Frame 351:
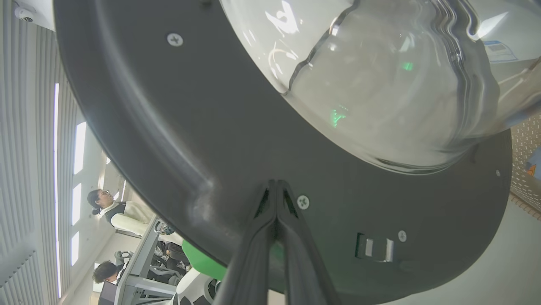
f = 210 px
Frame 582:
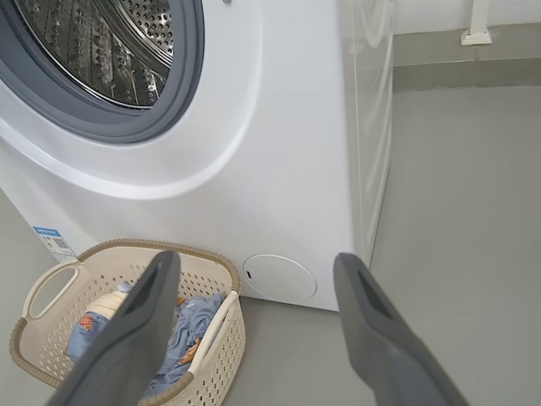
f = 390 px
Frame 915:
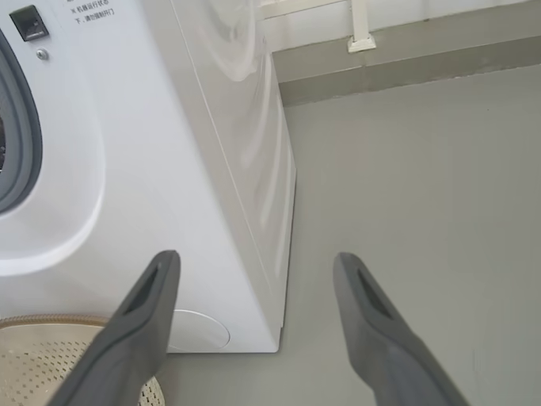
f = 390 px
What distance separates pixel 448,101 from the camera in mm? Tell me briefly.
899 millimetres or so.
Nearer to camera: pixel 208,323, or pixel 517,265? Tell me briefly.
Should be pixel 208,323.
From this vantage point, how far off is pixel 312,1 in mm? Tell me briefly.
Depth: 970 millimetres.
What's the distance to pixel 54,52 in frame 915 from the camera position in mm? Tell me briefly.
Somewhere near 278 millimetres.
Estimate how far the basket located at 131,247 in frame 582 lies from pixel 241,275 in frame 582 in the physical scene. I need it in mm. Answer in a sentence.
It comes to 173 millimetres.
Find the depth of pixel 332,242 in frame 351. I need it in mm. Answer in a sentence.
I'd say 119 millimetres.
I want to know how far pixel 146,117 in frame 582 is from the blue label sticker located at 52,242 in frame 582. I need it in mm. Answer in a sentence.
It's about 386 millimetres.
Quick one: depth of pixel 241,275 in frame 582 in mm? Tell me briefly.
560 millimetres.
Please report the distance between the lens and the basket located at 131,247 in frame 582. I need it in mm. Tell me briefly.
580 millimetres or so.
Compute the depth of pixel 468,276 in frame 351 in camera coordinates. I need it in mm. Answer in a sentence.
I'd estimate 387 millimetres.
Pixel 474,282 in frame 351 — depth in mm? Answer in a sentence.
That's 375 millimetres.
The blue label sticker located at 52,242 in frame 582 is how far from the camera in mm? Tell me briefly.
Estimated at 680 millimetres.
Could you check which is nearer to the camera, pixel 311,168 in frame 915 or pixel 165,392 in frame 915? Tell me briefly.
Pixel 165,392 in frame 915, it seems.
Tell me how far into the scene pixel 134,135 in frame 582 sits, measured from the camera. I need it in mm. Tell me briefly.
468 millimetres, roughly.
